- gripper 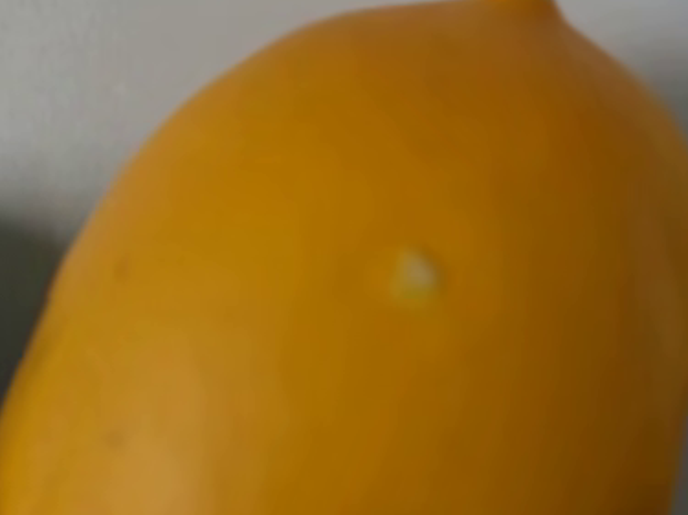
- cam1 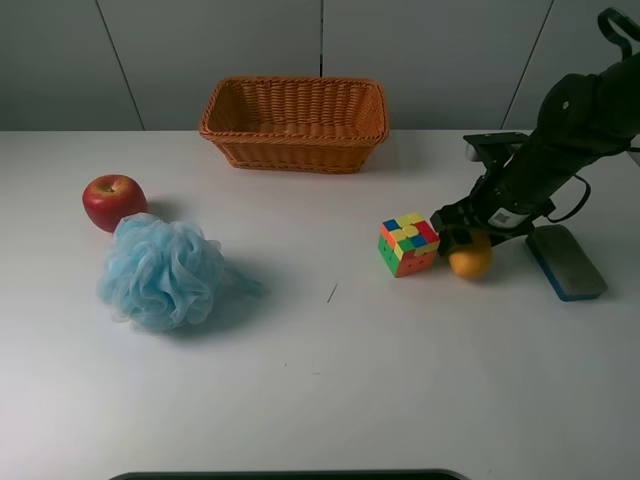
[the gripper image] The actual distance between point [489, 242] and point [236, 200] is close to 19 millimetres.
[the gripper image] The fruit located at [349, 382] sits 77 millimetres from the camera.
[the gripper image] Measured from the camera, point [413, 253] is 79 millimetres away.
